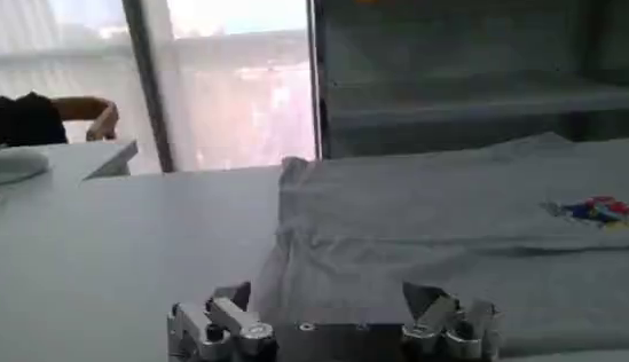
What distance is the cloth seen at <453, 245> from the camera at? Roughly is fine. 31 cm
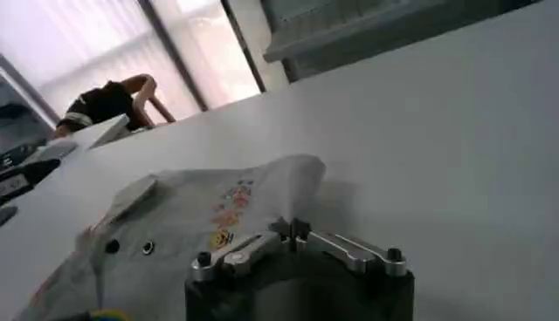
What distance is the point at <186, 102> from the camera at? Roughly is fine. 198 cm
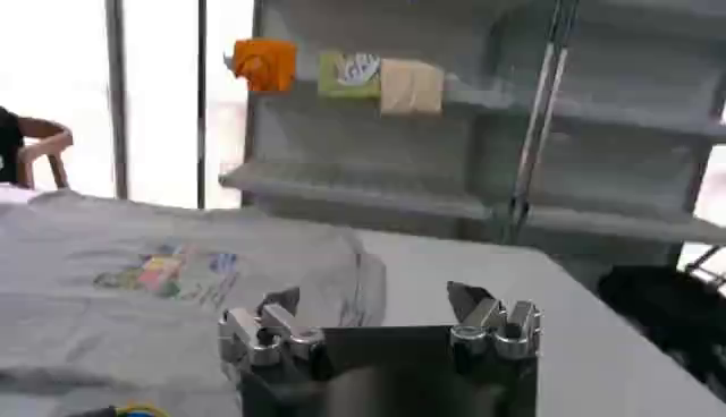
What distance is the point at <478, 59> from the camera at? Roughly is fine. 149 cm
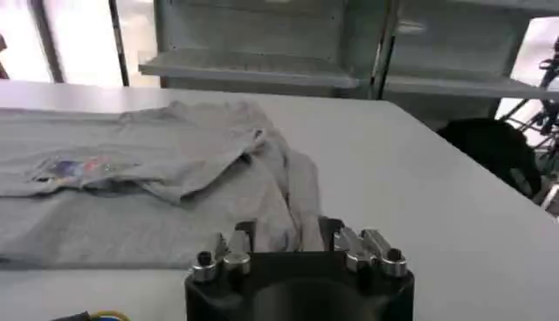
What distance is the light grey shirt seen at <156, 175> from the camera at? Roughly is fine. 31 cm
